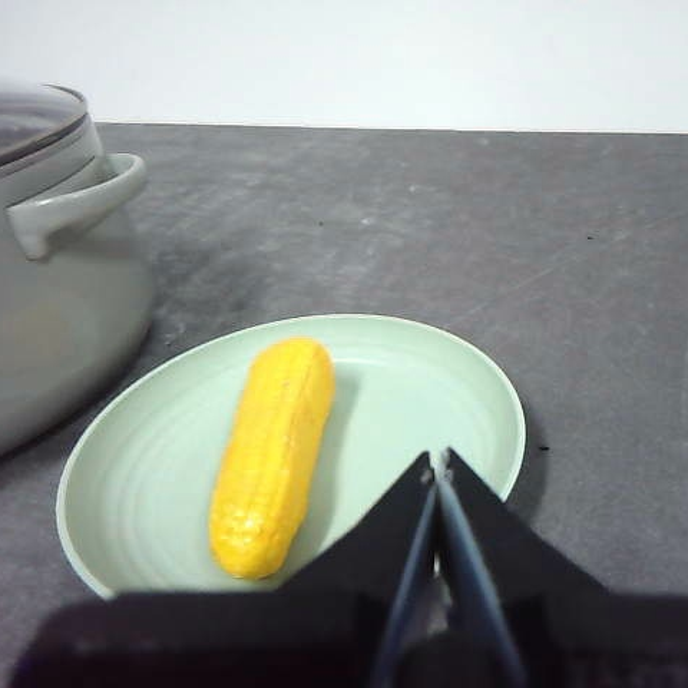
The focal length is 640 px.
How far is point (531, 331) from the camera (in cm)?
39.6
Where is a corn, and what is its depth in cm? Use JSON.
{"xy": [260, 500], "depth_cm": 24.3}
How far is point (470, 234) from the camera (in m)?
0.522
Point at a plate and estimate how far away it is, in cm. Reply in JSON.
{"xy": [416, 390], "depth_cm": 34.1}
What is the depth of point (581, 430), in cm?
31.8
